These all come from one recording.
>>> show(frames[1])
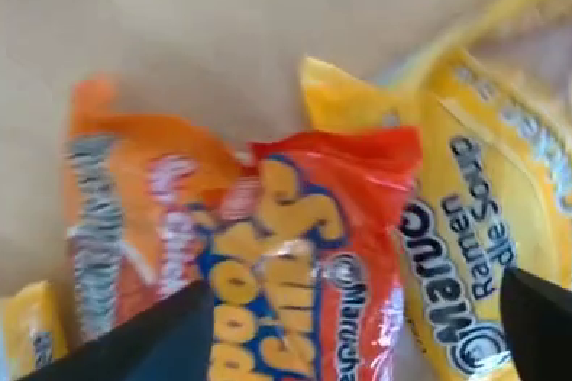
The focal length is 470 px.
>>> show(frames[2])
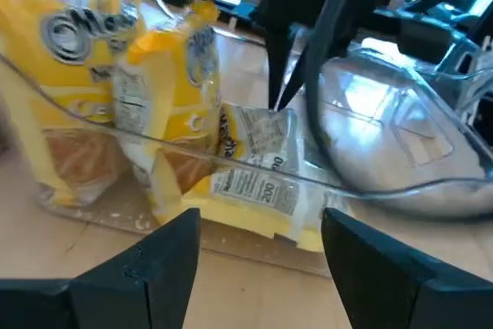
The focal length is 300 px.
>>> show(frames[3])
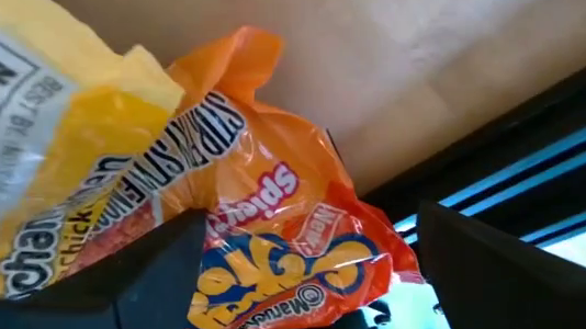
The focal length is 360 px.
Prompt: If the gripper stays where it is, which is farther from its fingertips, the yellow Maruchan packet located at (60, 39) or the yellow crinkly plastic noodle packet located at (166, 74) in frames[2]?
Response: the yellow Maruchan packet

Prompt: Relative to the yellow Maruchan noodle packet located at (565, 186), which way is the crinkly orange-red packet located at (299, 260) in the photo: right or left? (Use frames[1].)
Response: left

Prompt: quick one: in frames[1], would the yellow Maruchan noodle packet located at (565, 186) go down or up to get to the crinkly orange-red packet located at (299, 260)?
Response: down

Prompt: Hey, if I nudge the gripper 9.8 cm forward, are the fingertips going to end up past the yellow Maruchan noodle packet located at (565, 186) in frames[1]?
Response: yes

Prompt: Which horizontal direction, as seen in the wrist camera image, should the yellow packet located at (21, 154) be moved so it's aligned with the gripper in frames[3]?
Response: right

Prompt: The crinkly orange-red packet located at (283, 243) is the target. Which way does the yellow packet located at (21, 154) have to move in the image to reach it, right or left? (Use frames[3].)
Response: right

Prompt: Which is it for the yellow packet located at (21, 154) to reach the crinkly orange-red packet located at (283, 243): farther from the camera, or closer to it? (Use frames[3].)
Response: farther

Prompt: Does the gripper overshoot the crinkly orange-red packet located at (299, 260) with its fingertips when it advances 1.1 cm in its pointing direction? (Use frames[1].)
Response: no

